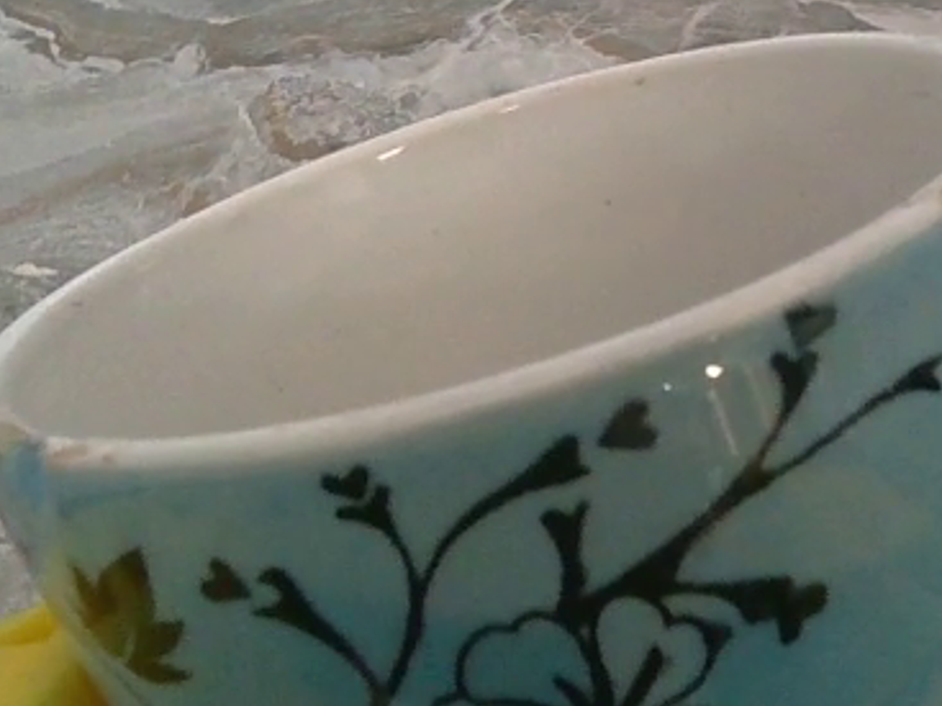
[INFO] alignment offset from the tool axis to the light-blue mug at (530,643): Left: 0 cm, up: 3 cm
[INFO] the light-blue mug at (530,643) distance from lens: 6 cm
